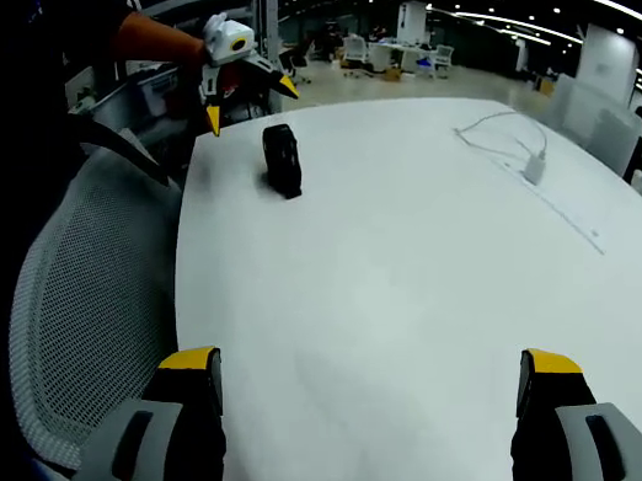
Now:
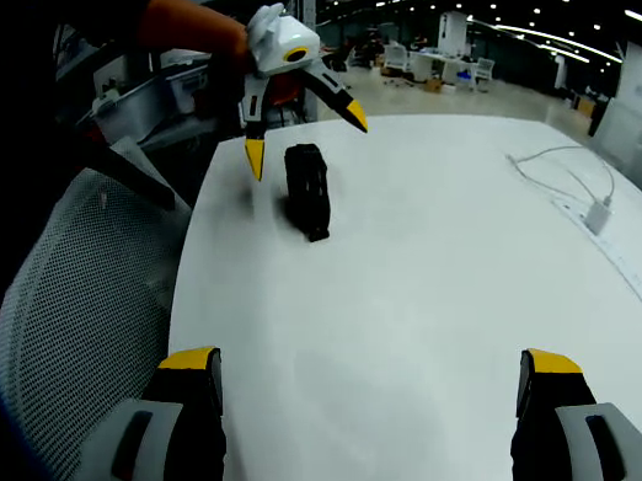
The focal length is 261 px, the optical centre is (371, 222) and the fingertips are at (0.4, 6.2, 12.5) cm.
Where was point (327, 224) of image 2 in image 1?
[300, 184]
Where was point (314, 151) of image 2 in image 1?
[286, 129]
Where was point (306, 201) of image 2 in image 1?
[283, 170]
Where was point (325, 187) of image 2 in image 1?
[296, 155]
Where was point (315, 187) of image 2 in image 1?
[289, 154]
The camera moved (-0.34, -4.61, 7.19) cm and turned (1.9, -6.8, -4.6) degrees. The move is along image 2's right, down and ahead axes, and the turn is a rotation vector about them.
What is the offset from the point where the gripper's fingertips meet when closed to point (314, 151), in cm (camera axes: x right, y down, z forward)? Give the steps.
Same point in image 1: (286, 129)
Lens distortion: too large to triangulate
Depth by eye ≈ 29.2 cm
Right of the camera ≈ -6.7 cm
Down from the camera ≈ -8.3 cm
Offset = (right, down, depth) - fingertips = (-6.7, -8.3, 29.2) - (0.4, 6.2, 12.5) = (-7.1, -14.5, 16.7) cm
Between the fingers? no
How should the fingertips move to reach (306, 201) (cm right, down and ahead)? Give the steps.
Same point in image 1: (283, 170)
Lens distortion: too large to triangulate
Depth by eye ≈ 28.5 cm
Right of the camera = (x - centre x) × depth / focal length = (306 - 371) × 28.5 / 261 = -7.1 cm
Down from the camera = (y - centre y) × depth / focal length = (201 - 222) × 28.5 / 261 = -2.3 cm
Offset = (right, down, depth) - fingertips = (-7.1, -2.3, 28.5) - (0.4, 6.2, 12.5) = (-7.5, -8.5, 16.0) cm
Between the fingers? no
